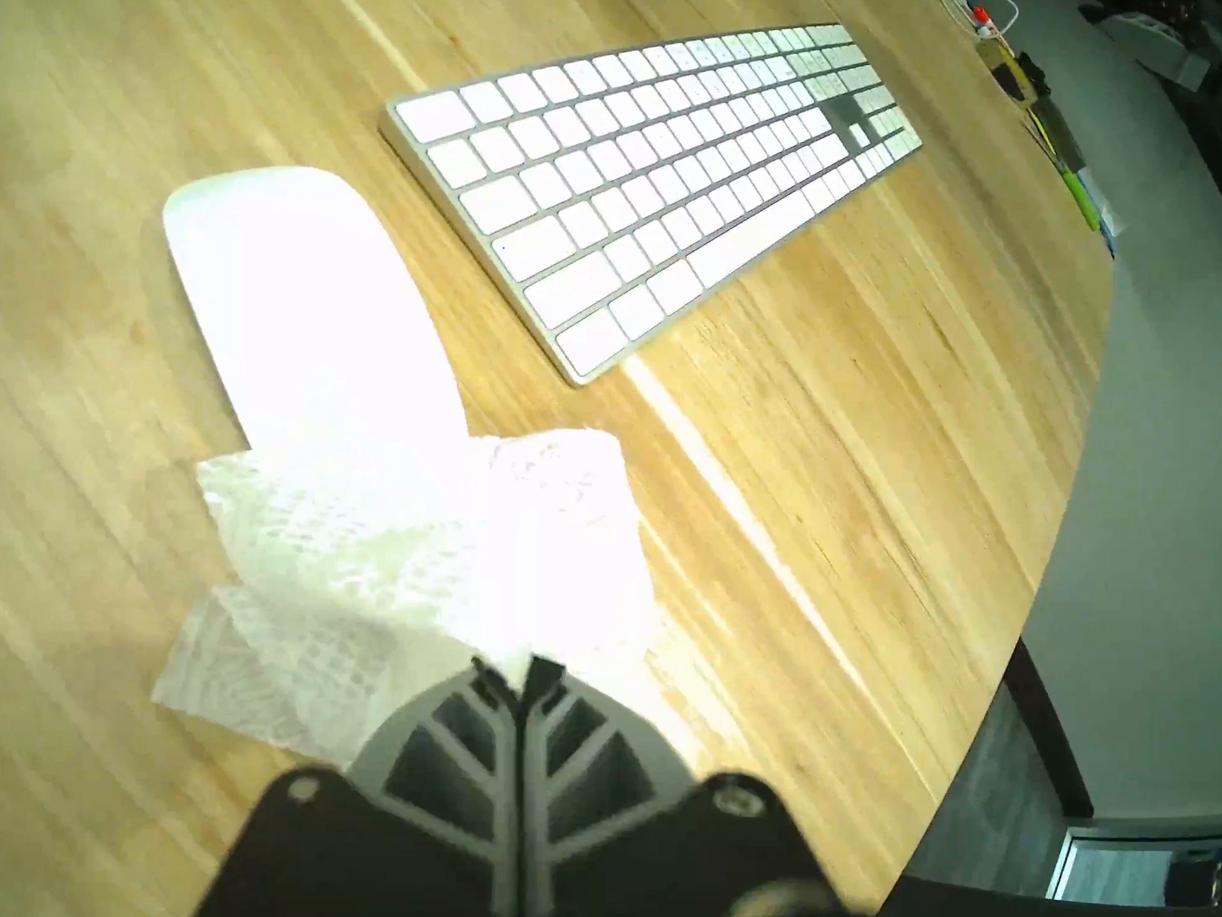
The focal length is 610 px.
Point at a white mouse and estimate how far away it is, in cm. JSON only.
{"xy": [301, 288], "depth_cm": 15.6}
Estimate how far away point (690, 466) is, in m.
0.22
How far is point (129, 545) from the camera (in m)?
0.14
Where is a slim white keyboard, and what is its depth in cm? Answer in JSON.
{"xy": [612, 183], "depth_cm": 22.7}
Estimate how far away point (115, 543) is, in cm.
13.6
